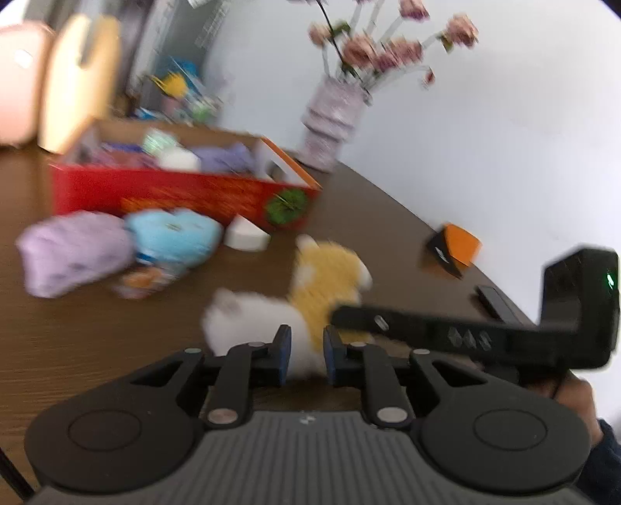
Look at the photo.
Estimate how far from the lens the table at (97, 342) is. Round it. 6 in from the camera.
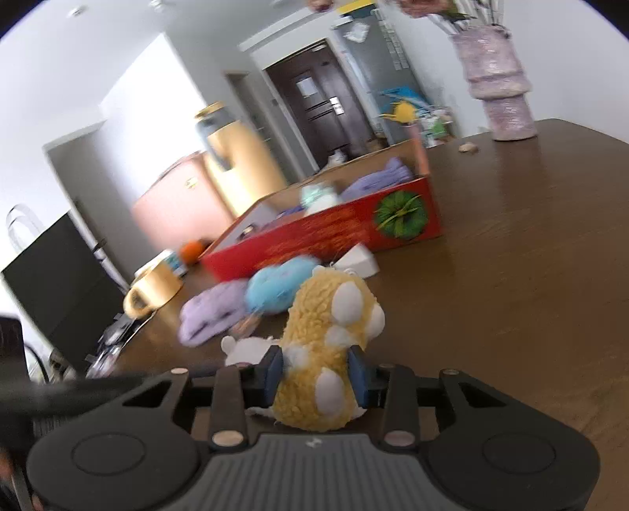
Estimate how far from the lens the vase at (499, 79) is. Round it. 14 in from the camera.
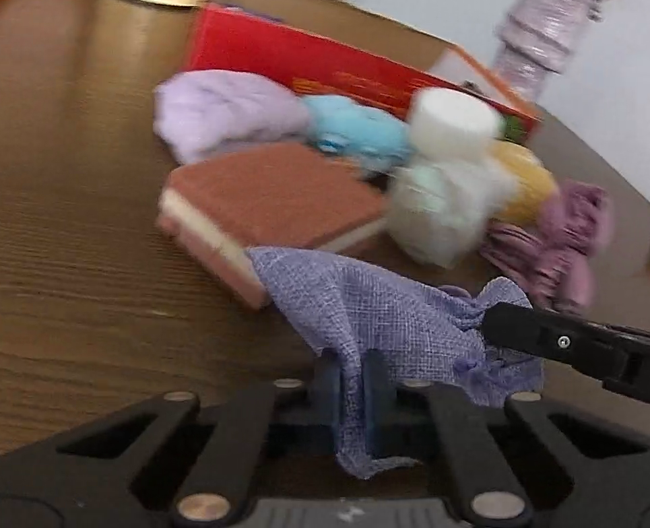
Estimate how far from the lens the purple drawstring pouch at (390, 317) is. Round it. 6 in from the camera.
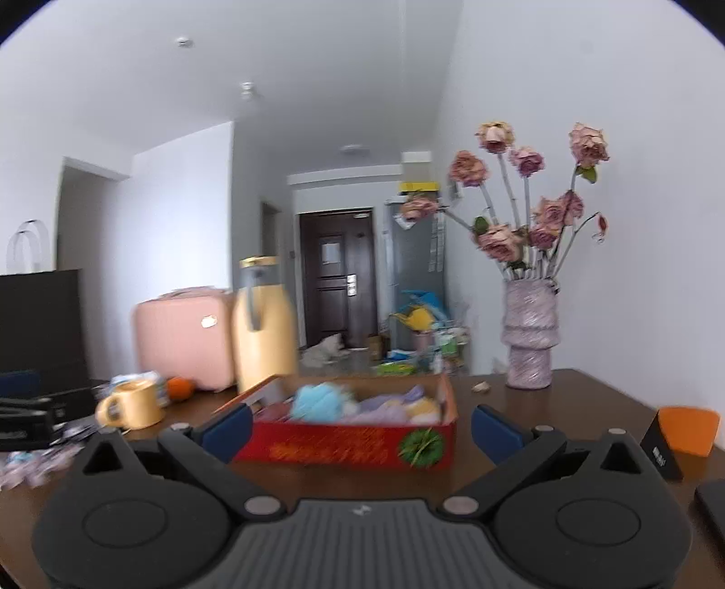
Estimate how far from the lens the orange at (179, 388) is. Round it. 27 in from the camera.
